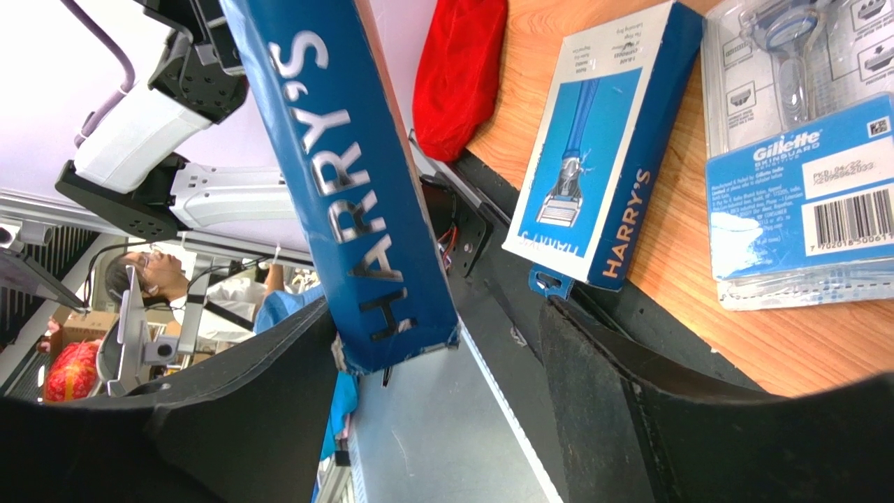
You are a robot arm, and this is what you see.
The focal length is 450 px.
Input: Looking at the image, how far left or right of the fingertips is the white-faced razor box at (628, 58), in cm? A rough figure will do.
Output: right 13 centimeters
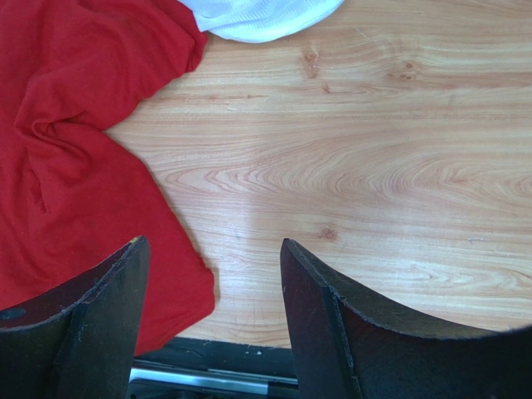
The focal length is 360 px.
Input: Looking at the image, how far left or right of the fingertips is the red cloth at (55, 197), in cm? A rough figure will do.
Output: left 16 centimeters
